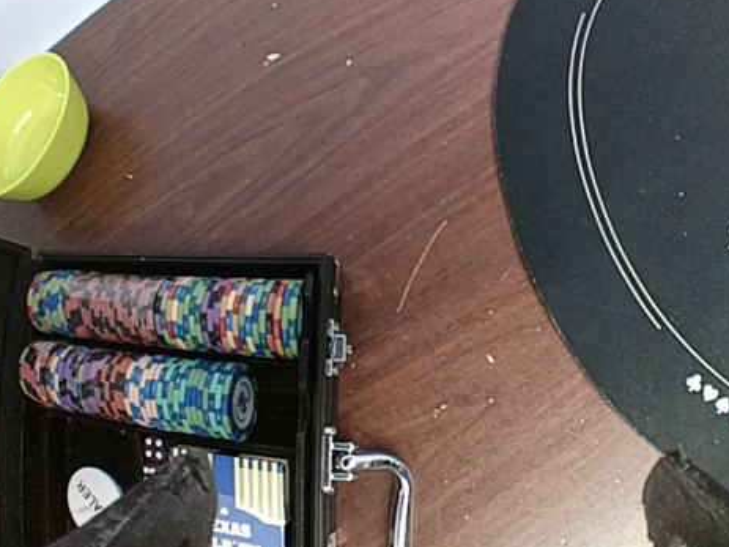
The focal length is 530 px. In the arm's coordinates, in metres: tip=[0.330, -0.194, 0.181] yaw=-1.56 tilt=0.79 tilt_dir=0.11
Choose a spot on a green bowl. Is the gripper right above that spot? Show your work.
Green bowl: at (25, 126)
Spot straight below the gripper: (469, 438)
Error right in the image ≈ -0.330 m
Error up in the image ≈ 0.199 m
Image right, in the arm's axes = (cos(yaw), sin(yaw)) = (cos(-1.56), sin(-1.56)) = (0.011, -1.000)
Image up, in the arm's axes = (-sin(yaw), cos(yaw)) = (1.000, 0.011)
Move = error right × image right + error up × image up = -0.330 × (0.011, -1.000) + 0.199 × (1.000, 0.011) = (0.195, 0.332) m
Target = tip + move = (0.330, -0.194) + (0.195, 0.332) = (0.525, 0.138) m
Distance to move = √(0.195² + 0.332²) = 0.385 m
Lined up (within 0.02 m)? 0.385 ≥ 0.02, so no
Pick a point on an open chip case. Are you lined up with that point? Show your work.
Open chip case: at (317, 426)
Spot straight below the gripper: (469, 438)
Error right in the image ≈ -0.069 m
Error up in the image ≈ 0.007 m
Image right, in the arm's axes = (cos(yaw), sin(yaw)) = (cos(-1.56), sin(-1.56)) = (0.011, -1.000)
Image up, in the arm's axes = (-sin(yaw), cos(yaw)) = (1.000, 0.011)
Move = error right × image right + error up × image up = -0.069 × (0.011, -1.000) + 0.007 × (1.000, 0.011) = (0.006, 0.069) m
Target = tip + move = (0.330, -0.194) + (0.006, 0.069) = (0.336, -0.125) m
Distance to move = √(0.006² + 0.069²) = 0.069 m
Lined up (within 0.02 m)? 0.069 ≥ 0.02, so no
